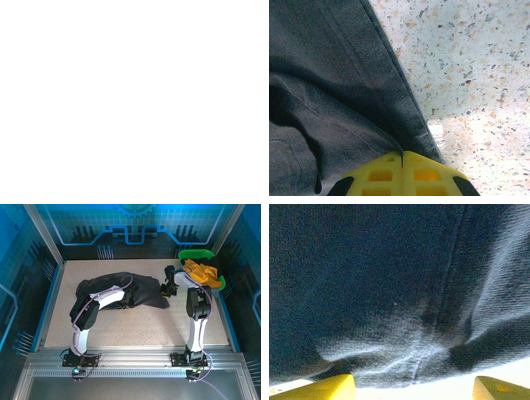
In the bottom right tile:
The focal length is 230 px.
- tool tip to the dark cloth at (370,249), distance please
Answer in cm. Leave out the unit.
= 5.7
